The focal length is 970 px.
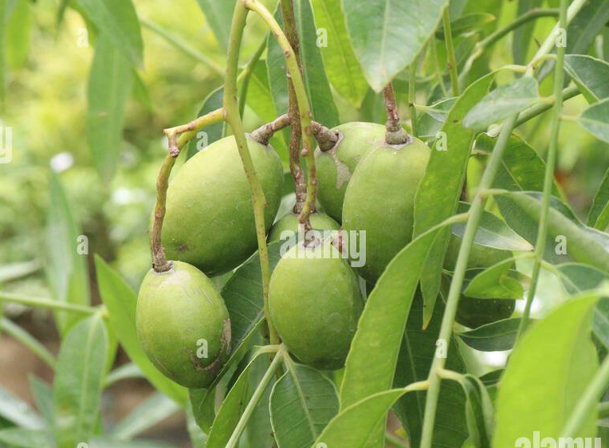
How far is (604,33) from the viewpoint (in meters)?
0.92

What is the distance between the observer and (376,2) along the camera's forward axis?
46 centimetres

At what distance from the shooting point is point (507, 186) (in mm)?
580

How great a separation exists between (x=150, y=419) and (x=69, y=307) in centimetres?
59

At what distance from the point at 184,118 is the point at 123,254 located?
511 mm

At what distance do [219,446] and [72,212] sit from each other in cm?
74

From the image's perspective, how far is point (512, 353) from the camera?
367 mm

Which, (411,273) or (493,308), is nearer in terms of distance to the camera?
(411,273)

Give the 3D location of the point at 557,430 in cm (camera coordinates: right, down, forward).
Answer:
(10, 8, 37)

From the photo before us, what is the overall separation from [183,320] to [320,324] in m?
0.09

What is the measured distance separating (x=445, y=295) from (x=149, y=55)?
3.15 m

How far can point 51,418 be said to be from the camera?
121cm

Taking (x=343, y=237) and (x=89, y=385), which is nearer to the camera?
(x=343, y=237)

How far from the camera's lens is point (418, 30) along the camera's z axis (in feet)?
1.49

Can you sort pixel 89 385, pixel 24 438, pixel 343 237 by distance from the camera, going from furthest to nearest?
pixel 24 438
pixel 89 385
pixel 343 237

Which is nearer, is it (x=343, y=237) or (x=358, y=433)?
(x=358, y=433)

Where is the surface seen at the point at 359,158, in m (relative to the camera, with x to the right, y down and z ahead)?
(0.03, -0.04, 0.61)

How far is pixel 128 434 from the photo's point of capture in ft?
4.67

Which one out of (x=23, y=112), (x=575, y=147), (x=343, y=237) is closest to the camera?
(x=343, y=237)

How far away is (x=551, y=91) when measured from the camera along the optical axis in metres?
0.66

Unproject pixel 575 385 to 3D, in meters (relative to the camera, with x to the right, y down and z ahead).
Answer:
(0.11, 0.06, 0.37)

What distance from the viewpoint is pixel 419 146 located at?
0.57 m

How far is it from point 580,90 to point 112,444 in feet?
2.90
